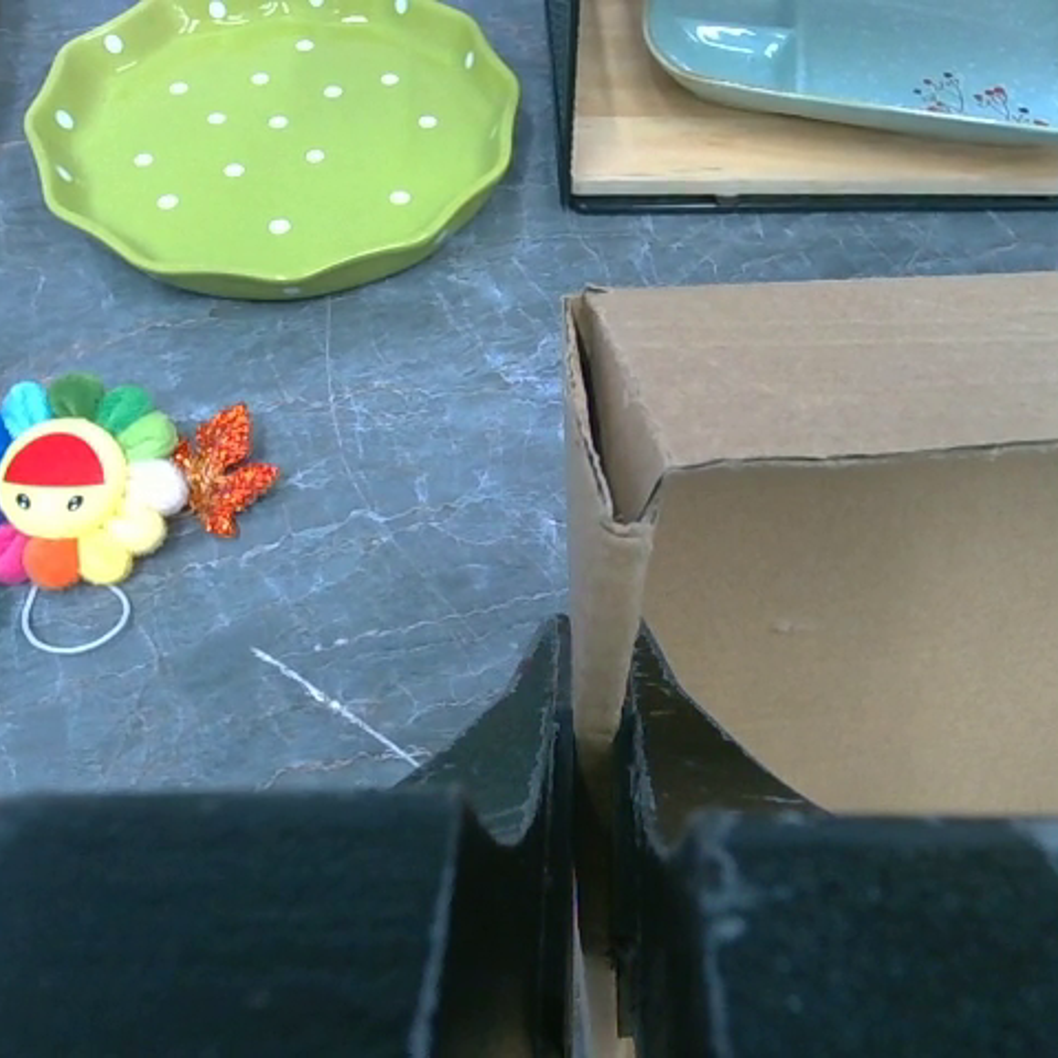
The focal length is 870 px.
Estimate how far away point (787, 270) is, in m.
0.358
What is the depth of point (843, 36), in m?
0.397
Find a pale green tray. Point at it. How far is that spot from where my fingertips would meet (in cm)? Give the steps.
Where the fingertips would meet: at (600, 640), depth ≈ 14.9 cm
Pale green tray: at (261, 148), depth ≈ 36.0 cm
Forward = object depth − fingertip depth = 36.0 − 14.9 = 21.1 cm
Right of the fingertips ≈ -14.5 cm
Down from the fingertips ≈ -17.9 cm
Straight-line distance = √(forward² + right² + down²) = √(21.1² + (-14.5)² + (-17.9)²) = 31.2 cm
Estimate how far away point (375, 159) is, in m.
0.360
